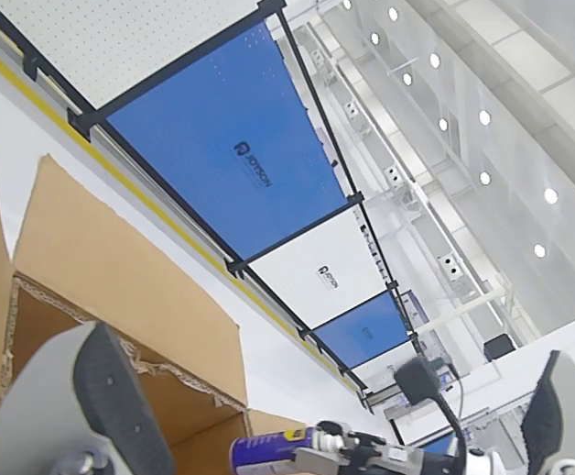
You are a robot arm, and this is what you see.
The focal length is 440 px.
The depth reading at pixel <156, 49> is 2.32 meters.
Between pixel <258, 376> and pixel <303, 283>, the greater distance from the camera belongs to pixel <303, 283>.
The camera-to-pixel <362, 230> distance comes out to 3.66 meters.
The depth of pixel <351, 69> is 10.25 meters.
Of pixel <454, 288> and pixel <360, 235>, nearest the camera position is pixel <360, 235>.
